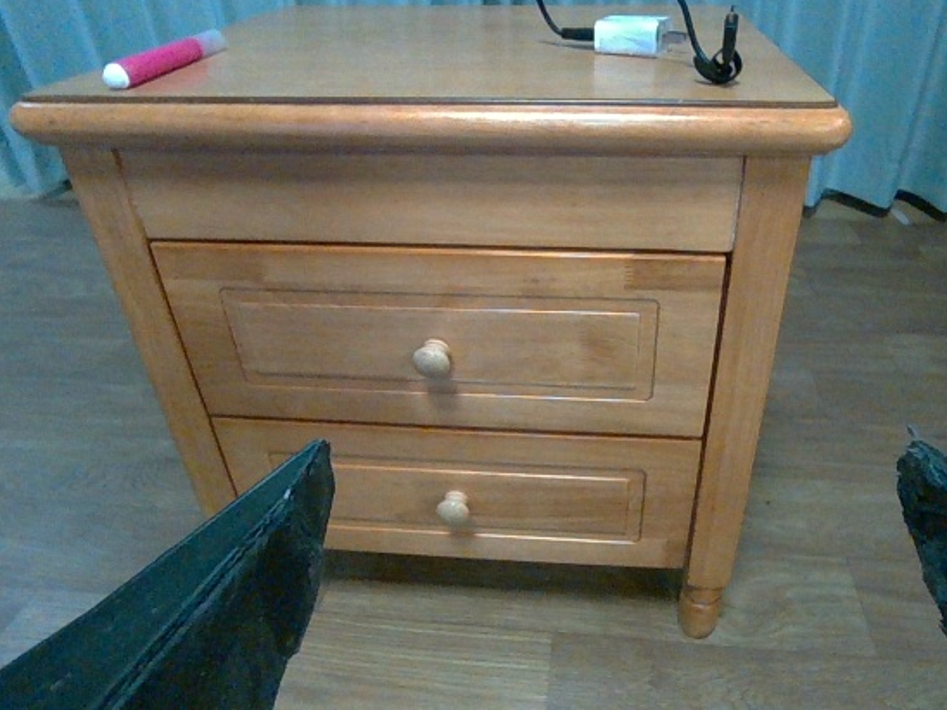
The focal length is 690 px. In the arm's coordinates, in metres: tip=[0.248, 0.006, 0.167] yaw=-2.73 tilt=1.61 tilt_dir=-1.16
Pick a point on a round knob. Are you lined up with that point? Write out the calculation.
Round knob: at (432, 358)
Where the gripper would land, going straight down: below the image
Gap right in the image ≈ -0.088 m
Gap up in the image ≈ 0.303 m
Image right, in the arm's axes = (cos(yaw), sin(yaw)) = (cos(-2.73), sin(-2.73)) = (-0.916, -0.400)
Image up, in the arm's axes = (-sin(yaw), cos(yaw)) = (0.400, -0.916)
Move = gap right × image right + gap up × image up = -0.088 × (-0.916, -0.400) + 0.303 × (0.400, -0.916) = (0.202, -0.242) m
Goal = tip + move = (0.248, 0.006) + (0.202, -0.242) = (0.450, -0.236) m
Length of the move = √(0.202² + (-0.242)²) = 0.315 m
Lined up (within 0.02 m)? 0.315 ≥ 0.02, so no
